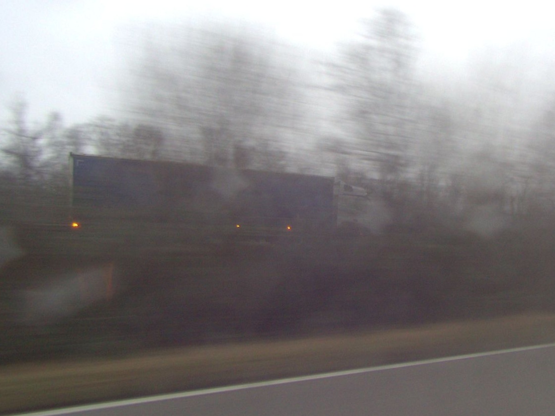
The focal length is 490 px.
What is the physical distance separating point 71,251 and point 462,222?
986 centimetres

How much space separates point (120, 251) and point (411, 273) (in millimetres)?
6338

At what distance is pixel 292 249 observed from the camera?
10375 mm

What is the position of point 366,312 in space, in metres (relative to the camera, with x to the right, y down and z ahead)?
(2.01, 2.27, 10.84)

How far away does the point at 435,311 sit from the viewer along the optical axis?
11922mm

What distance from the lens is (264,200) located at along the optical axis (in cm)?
1061

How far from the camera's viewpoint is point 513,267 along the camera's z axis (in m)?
12.5

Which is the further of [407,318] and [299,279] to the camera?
[407,318]

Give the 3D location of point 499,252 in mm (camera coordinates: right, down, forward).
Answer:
(5841, 1114, 12279)

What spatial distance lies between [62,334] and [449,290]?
8.12 m

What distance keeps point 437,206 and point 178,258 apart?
7156mm

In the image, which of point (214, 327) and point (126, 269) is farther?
point (214, 327)

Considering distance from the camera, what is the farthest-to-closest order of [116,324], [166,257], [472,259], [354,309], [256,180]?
1. [472,259]
2. [256,180]
3. [354,309]
4. [166,257]
5. [116,324]

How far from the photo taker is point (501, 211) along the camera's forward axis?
519 inches

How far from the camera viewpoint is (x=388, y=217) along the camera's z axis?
12.1 metres

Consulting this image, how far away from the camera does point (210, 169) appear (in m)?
12.3

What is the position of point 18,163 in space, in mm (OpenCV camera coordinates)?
(-10982, -1760, 22700)

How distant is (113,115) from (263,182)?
14.2 ft

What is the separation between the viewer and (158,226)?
958 cm

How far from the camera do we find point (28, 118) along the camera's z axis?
22.8 m

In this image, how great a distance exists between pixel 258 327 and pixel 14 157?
17.0m

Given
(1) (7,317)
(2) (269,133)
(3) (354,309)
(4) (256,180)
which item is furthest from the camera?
(2) (269,133)

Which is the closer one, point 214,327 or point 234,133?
point 214,327
